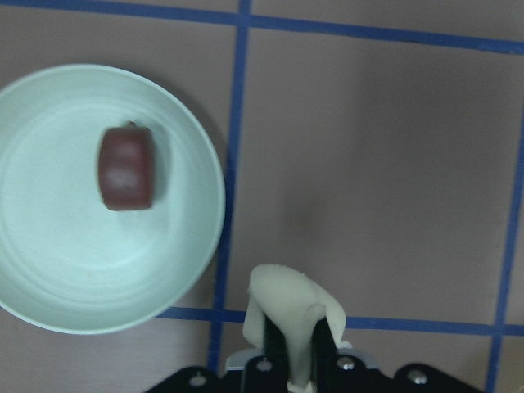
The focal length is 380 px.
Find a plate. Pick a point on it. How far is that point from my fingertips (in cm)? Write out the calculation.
Where the fingertips would meet: pixel (293, 333), depth ≈ 16.0 cm
Plate: pixel (88, 269), depth ≈ 30.1 cm
Forward = object depth - fingertip depth = 30.1 - 16.0 = 14.1 cm
Right of the fingertips ≈ -15.3 cm
Down from the fingertips ≈ 0.0 cm
Total distance = sqrt(forward^2 + right^2 + down^2) = sqrt(14.1^2 + (-15.3)^2 + 0.0^2) = 20.8 cm
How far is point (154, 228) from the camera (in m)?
0.30
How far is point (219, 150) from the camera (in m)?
0.30
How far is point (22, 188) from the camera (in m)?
0.29
